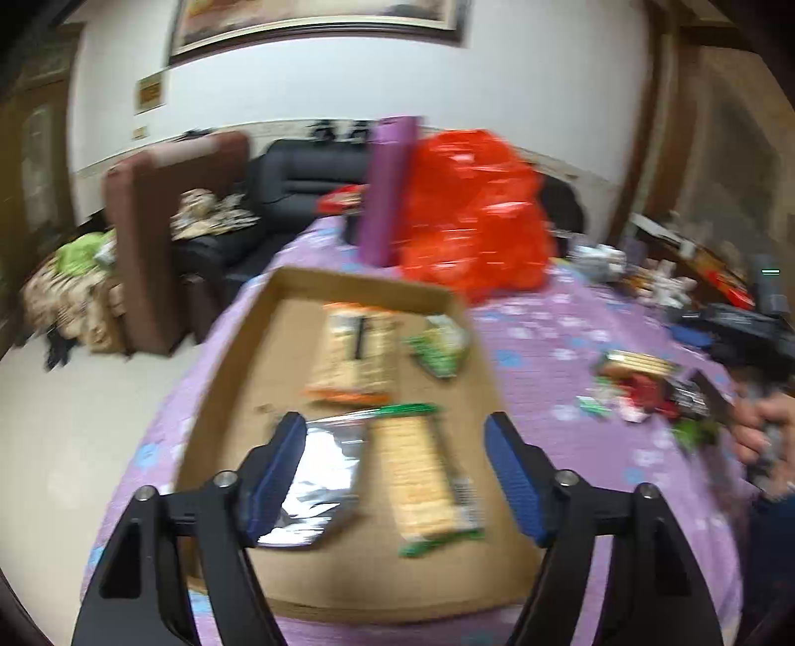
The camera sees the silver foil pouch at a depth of 155 millimeters.
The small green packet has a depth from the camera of 276 millimeters.
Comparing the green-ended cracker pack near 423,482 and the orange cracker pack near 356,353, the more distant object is the orange cracker pack.
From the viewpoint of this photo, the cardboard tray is 325 millimeters away.
